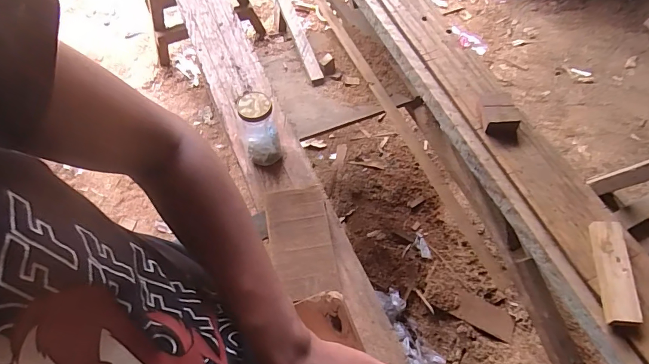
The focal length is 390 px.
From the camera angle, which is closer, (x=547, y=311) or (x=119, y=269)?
(x=119, y=269)

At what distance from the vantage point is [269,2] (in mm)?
2011

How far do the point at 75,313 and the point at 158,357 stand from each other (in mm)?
78

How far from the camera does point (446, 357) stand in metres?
1.264

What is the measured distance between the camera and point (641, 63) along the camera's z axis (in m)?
1.644

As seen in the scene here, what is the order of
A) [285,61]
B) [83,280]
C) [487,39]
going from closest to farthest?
1. [83,280]
2. [285,61]
3. [487,39]

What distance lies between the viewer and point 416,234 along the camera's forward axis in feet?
4.791

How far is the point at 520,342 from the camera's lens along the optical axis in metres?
1.266

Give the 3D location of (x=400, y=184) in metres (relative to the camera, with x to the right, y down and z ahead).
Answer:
(0.301, 0.011, 1.554)

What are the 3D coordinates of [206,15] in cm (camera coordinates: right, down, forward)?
(-31.4, -44.4, 104.6)

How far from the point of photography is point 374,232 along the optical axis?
57.56 inches

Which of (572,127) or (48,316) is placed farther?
(572,127)

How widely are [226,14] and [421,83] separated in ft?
1.809

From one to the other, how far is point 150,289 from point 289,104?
0.978m

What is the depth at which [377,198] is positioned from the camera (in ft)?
5.042

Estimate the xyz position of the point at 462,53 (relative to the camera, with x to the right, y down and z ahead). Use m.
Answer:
(0.339, -0.315, 0.964)

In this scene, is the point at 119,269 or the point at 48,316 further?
the point at 119,269

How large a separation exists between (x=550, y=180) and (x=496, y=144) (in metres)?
0.128

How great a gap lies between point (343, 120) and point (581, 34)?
1.333 metres

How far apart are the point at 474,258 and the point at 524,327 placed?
263 millimetres

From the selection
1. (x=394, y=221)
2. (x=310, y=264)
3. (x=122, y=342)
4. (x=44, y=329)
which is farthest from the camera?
(x=394, y=221)

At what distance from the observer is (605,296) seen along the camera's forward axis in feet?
2.180

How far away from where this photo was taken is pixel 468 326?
127.9cm
